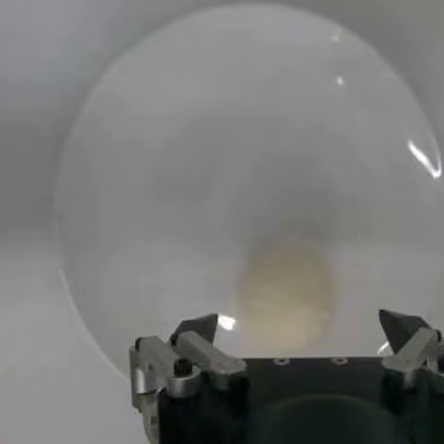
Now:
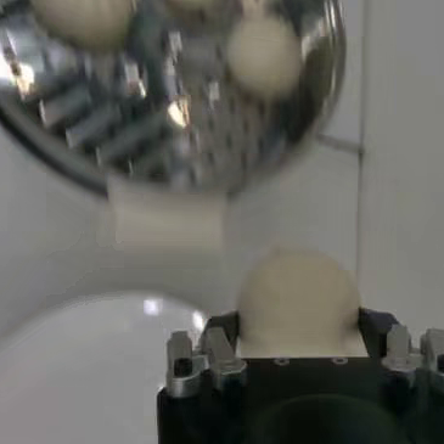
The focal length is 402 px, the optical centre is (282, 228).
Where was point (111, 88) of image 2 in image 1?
out of view
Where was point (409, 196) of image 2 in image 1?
out of view
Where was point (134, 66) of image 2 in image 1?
out of view
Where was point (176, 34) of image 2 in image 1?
out of view
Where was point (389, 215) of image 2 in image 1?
out of view
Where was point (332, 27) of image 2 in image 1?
out of view
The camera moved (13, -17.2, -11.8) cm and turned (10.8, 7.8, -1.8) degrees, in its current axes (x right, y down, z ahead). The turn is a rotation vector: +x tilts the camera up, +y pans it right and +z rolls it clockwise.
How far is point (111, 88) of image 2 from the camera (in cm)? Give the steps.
Match in image 1: out of view, so can't triangulate
Estimated depth ≈ 32.9 cm
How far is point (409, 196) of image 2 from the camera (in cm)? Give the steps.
Match in image 1: out of view, so can't triangulate
Estimated depth ≈ 61.3 cm
